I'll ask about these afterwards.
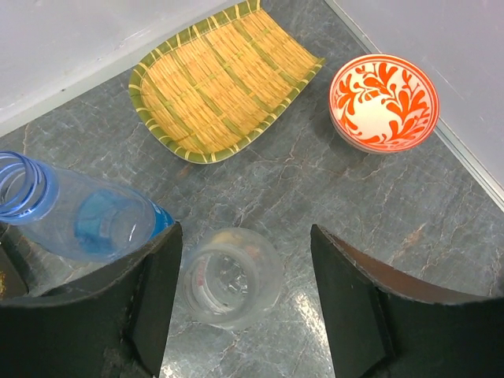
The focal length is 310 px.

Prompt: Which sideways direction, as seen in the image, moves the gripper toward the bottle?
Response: Left

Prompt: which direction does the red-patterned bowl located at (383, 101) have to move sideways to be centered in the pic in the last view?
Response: Left

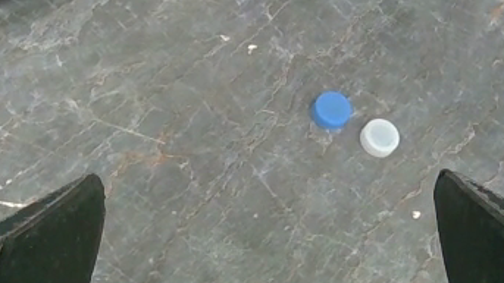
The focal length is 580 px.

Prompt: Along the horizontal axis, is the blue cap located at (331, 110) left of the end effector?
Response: No

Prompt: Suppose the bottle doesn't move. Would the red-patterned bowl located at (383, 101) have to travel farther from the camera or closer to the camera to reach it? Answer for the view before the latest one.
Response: Closer

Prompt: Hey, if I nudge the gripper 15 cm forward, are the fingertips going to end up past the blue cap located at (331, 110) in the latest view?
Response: No

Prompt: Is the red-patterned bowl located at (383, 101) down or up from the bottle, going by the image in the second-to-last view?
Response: Up

